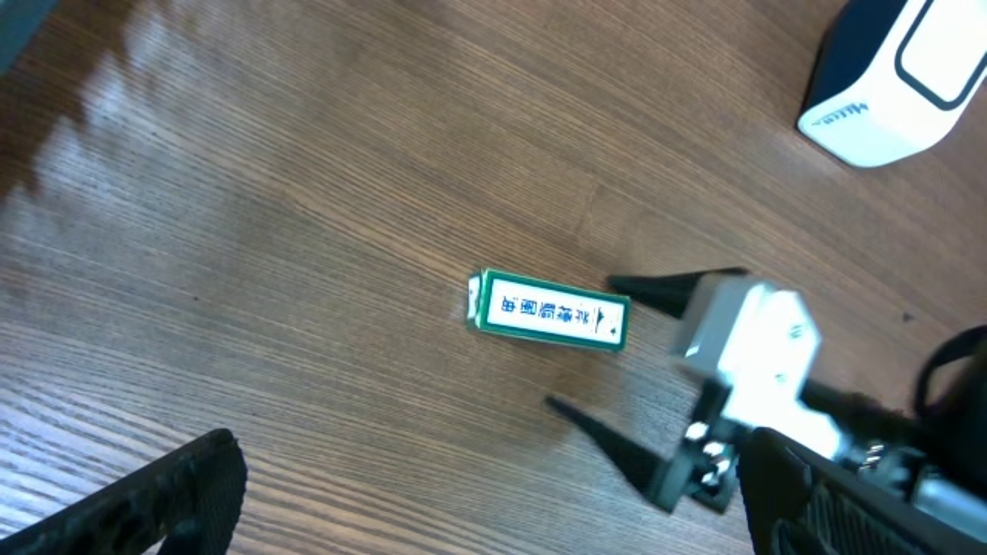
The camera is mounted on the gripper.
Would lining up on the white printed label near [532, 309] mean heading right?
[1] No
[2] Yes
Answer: 2
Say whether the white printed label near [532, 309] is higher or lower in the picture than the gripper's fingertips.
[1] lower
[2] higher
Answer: 2
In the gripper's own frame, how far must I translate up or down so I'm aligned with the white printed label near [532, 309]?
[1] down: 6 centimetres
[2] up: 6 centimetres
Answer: 1
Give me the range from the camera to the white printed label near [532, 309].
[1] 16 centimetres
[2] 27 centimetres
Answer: 2
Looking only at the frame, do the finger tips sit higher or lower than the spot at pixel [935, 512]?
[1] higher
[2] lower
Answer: 1
